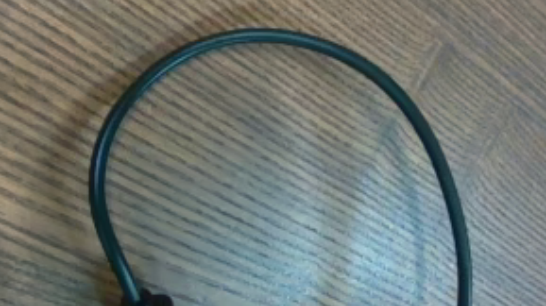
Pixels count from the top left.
Q: How far into the scene is the point at 433,10, counting from the camera? Answer in a sentence.
A: The camera depth at the point at 433,10 is 17.5 centimeters.
Q: How far does the point at 433,10 sit from the point at 418,85? Answer in a sentence.
A: The distance of the point at 418,85 from the point at 433,10 is about 2.1 centimeters.
Q: Along the viewing direction, how far away is the point at 376,38? Answer in a sentence.
A: The depth of the point at 376,38 is 16.7 centimeters.
Q: How far from the camera would you say the point at 418,85 is? Answer in a sentence.
A: The point at 418,85 has a depth from the camera of 17.8 centimeters.
Q: What is the distance between the point at 327,89 and the point at 178,180, measured point to point? Answer in a sentence.
A: The 3D distance between the point at 327,89 and the point at 178,180 comes to 4.6 centimeters.
